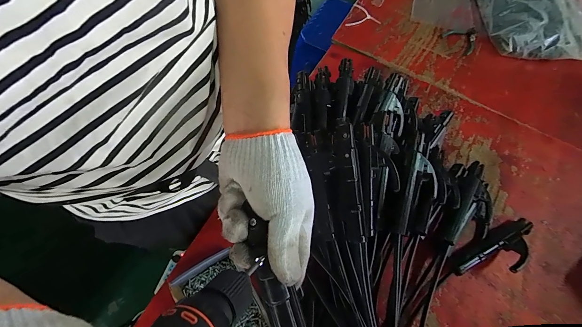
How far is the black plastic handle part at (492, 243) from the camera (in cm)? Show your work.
Opposite edges: (453, 256), (528, 252)
True size across the line of sight ≈ 14.9 cm
Size in the image = √((528 - 453)² + (256 - 252)²) = 75 px
Focal length ≈ 270 px
Distance from the camera = focal length × true size / size in the image = 270 × 14.9 / 75 = 53.6 cm
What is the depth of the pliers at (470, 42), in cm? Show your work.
Opposite edges: (441, 36), (476, 36)
True size across the line of sight ≈ 10.3 cm
Size in the image = 476 - 441 = 35 px
Distance from the camera = focal length × true size / size in the image = 270 × 10.3 / 35 = 79.5 cm
